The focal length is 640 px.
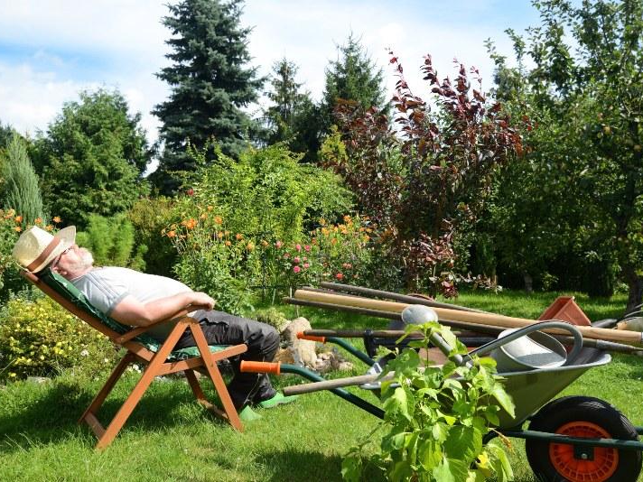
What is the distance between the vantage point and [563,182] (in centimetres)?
798

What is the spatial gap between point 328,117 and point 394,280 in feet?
53.3

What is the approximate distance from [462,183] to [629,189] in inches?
125

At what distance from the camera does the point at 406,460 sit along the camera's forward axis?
2.30 meters

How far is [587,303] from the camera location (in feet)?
33.7

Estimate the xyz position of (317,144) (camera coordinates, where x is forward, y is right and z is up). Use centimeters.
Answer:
(2402, -15, 362)

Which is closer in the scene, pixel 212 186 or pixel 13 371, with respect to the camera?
pixel 13 371

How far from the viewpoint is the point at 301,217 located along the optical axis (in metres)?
9.95

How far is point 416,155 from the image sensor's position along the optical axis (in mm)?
5693

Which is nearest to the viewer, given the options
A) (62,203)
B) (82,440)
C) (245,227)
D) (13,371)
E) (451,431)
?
(451,431)

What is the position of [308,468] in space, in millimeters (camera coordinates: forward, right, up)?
(3213, -66, -1146)

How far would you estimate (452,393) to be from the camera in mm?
2454

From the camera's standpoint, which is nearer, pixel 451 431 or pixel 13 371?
pixel 451 431

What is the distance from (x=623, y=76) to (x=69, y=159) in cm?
1042

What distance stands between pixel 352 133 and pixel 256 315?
1.93 meters

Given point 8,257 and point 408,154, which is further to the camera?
point 8,257

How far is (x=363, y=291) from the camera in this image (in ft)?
11.9

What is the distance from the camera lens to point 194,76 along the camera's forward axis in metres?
19.1

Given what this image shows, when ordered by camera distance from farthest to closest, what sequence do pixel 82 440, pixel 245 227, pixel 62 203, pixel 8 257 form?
pixel 62 203 > pixel 245 227 > pixel 8 257 > pixel 82 440

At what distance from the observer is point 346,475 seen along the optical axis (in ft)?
8.46

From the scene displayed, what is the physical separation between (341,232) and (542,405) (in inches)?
255

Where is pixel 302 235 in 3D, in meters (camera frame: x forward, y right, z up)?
(9.89, -0.30, 0.09)

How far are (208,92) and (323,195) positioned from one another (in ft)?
25.4
